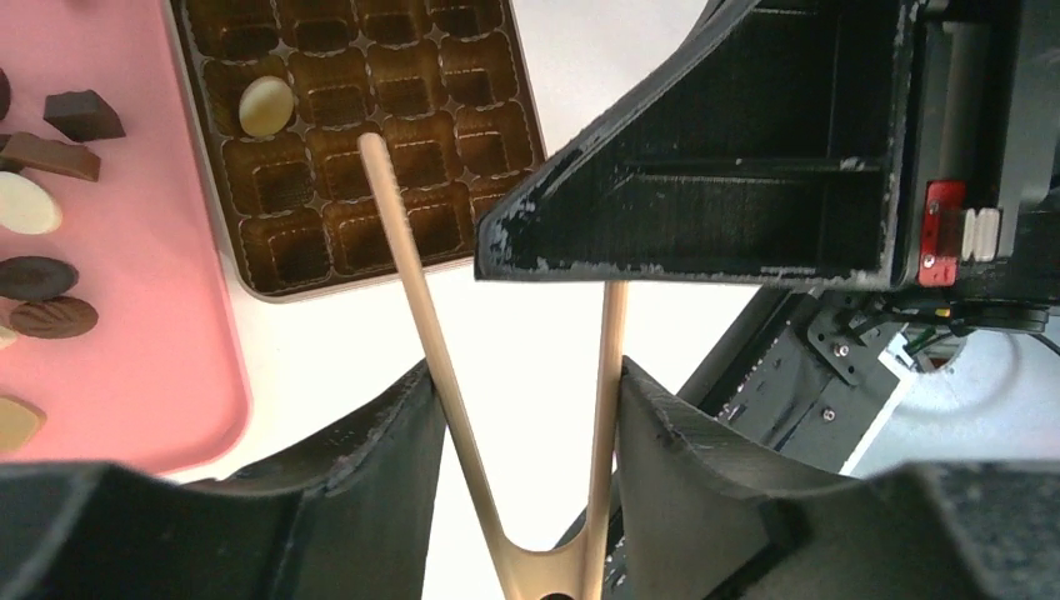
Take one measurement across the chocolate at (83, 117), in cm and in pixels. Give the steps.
Physical span ~ 2.8 cm
Opposite edges: (80, 92), (86, 140)
Span in the image = sqrt((86 - 80)**2 + (140 - 92)**2) = 48 px
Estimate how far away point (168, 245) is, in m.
0.319
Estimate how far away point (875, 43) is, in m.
0.103
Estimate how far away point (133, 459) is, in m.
0.315
